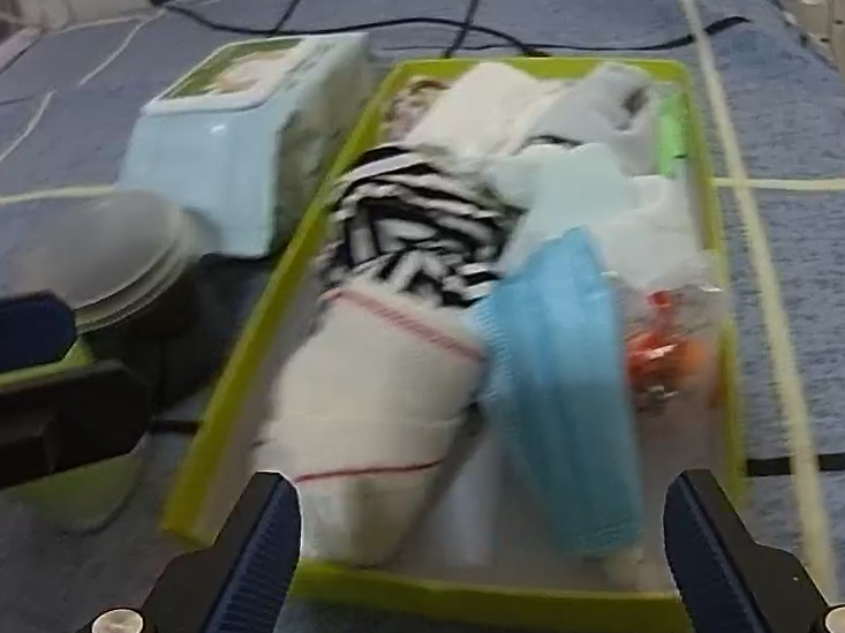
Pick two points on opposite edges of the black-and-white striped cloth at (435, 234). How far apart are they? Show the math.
Physical size ≈ 6.1 cm
Edge pixels: (332, 216), (506, 248)
Size in the image = sqrt((506 - 332)^2 + (248 - 216)^2) = 177 px
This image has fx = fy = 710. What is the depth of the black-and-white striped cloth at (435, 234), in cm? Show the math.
Distance from the camera = focal length * physical size / size in the image = 710 * 6.1 / 177 = 24.5 cm
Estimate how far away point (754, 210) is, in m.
0.300
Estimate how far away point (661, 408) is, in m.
0.202
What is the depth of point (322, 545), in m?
0.168
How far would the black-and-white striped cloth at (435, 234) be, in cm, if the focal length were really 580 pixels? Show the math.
Distance from the camera = focal length * physical size / size in the image = 580 * 6.1 / 177 = 20.0 cm
